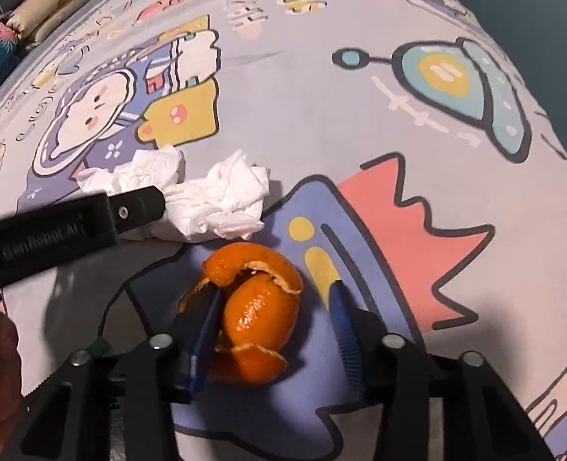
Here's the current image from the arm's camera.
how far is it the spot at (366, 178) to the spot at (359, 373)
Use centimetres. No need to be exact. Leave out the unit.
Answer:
10
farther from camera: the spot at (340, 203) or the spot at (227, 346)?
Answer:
spot at (340, 203)
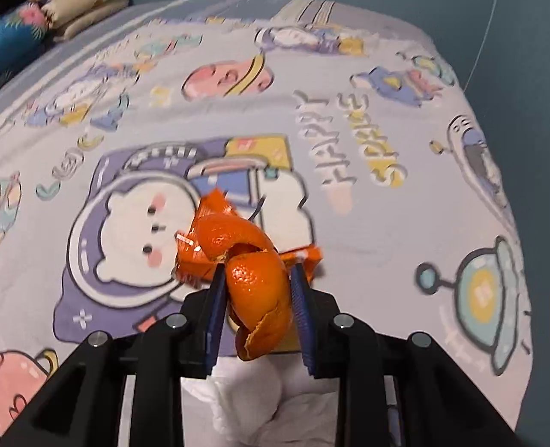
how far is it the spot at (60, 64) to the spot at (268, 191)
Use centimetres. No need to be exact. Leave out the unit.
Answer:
95
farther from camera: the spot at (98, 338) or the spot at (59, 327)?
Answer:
spot at (59, 327)
